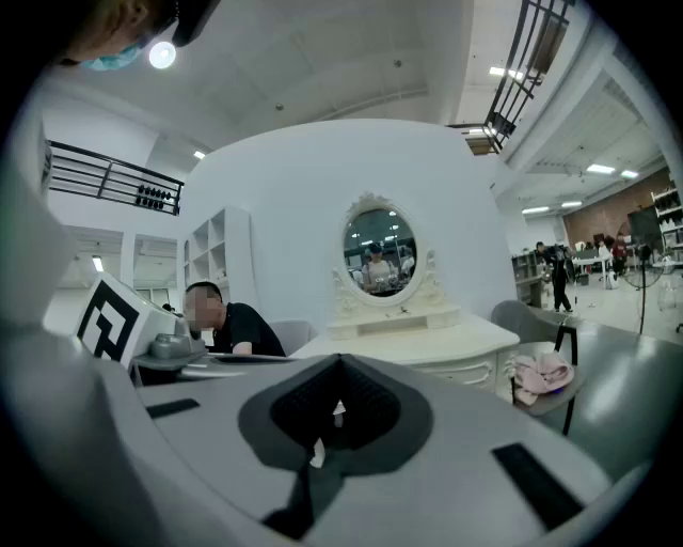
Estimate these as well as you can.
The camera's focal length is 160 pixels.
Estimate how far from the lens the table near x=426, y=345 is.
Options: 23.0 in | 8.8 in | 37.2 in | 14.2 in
23.0 in

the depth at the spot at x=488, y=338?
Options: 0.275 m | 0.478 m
0.478 m

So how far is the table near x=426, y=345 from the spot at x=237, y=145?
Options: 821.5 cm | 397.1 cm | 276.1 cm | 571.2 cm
276.1 cm

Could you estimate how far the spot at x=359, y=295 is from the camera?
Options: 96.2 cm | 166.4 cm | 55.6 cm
96.2 cm

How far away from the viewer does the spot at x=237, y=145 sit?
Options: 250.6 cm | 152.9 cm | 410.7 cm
152.9 cm

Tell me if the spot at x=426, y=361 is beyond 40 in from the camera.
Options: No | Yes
No

